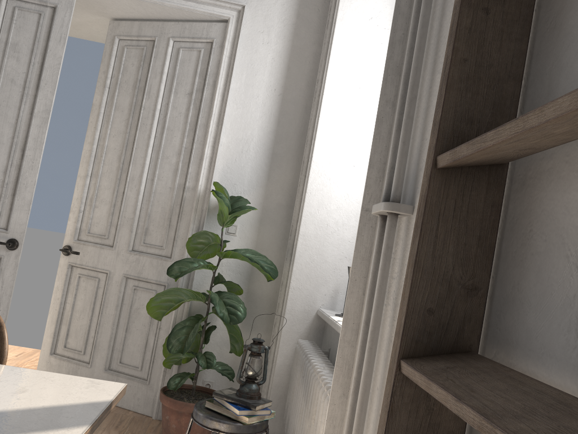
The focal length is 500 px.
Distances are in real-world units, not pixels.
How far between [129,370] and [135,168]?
1442 mm

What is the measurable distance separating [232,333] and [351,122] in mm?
1546

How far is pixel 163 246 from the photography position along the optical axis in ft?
11.6

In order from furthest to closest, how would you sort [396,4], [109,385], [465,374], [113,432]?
[113,432], [109,385], [396,4], [465,374]

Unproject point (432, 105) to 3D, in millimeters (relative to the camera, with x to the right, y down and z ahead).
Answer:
(289, -232, 1008)

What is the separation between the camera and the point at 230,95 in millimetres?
3546

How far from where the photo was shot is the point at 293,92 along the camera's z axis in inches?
141

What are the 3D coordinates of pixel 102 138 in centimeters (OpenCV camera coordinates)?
(-142, -63, 382)

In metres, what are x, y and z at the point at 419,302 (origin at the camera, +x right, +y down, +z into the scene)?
(0.16, 0.10, 0.62)

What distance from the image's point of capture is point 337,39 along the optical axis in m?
3.26

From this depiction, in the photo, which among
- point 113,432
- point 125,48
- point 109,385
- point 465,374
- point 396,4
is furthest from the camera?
point 125,48

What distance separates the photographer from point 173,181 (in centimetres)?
358

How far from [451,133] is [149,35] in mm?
3634

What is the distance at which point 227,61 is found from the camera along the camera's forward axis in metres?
3.55

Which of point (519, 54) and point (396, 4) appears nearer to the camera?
point (519, 54)

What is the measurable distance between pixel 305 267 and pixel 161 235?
3.64ft

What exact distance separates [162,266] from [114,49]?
5.73ft

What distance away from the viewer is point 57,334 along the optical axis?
3721 mm

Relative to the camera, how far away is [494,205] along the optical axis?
634mm

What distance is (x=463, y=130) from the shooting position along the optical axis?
0.63 m

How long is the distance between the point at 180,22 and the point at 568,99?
3.75 metres

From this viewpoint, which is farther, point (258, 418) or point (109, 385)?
point (258, 418)
